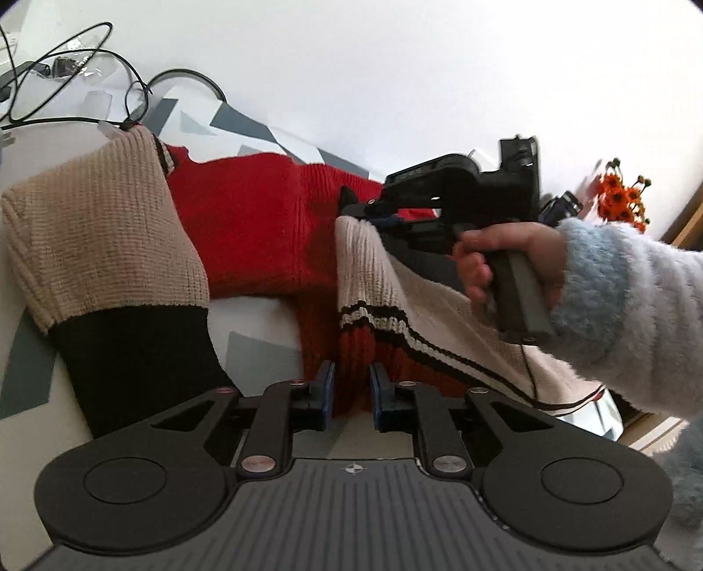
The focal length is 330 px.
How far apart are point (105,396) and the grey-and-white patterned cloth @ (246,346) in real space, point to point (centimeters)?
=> Around 9.7 centimetres
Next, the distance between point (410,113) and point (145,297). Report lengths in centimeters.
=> Around 53.8 centimetres
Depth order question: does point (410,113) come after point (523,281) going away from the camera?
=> Yep
